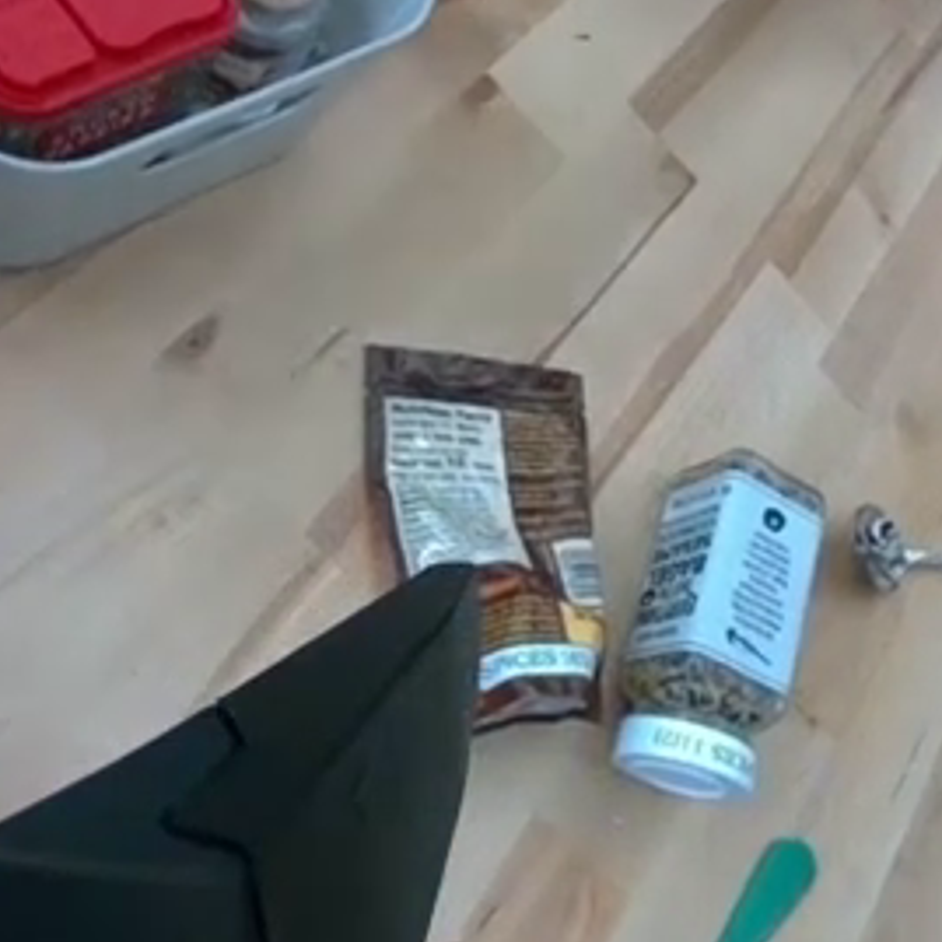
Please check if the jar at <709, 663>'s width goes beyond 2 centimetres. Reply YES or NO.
YES
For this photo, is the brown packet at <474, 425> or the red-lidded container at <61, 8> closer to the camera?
The red-lidded container
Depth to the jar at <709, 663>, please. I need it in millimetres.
About 348 millimetres
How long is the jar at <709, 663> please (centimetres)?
About 11 centimetres
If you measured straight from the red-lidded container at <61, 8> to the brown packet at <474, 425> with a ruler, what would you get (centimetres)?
About 17 centimetres
